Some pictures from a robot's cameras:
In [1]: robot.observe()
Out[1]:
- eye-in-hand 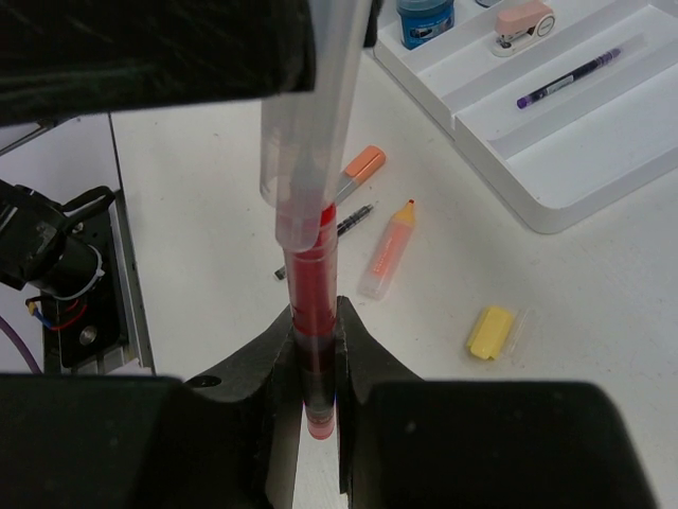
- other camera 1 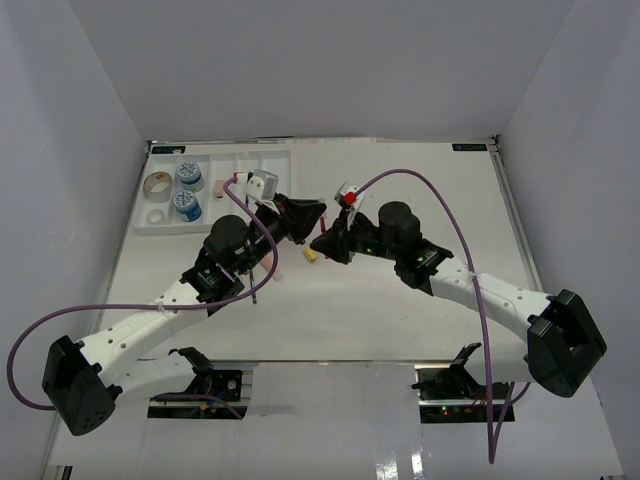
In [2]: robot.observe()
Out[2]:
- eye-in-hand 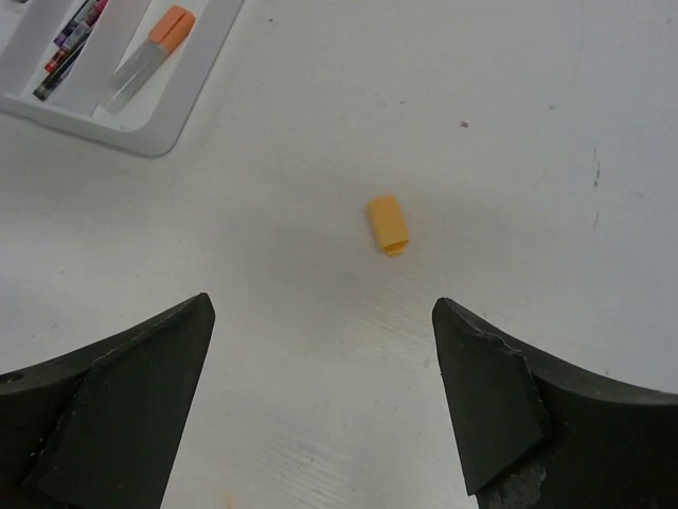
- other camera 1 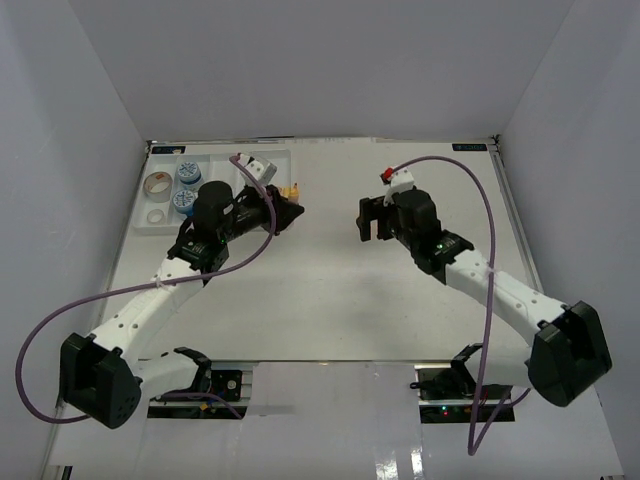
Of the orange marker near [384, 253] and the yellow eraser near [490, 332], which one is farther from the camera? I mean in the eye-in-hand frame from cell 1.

The orange marker.

